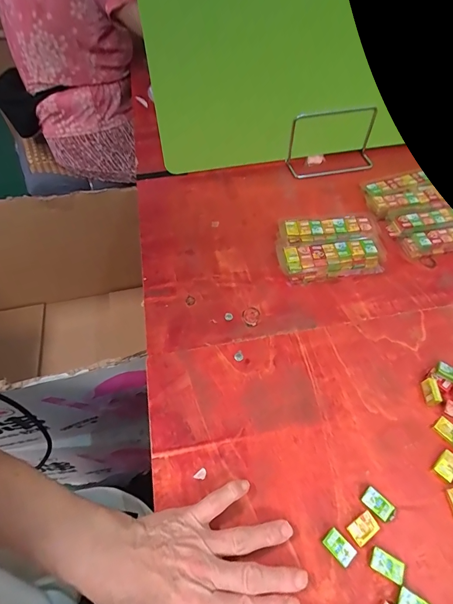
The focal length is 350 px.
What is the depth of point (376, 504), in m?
0.313
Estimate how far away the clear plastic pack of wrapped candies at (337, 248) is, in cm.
48.6
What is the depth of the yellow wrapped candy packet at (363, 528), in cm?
30.5
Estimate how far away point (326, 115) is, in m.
0.565
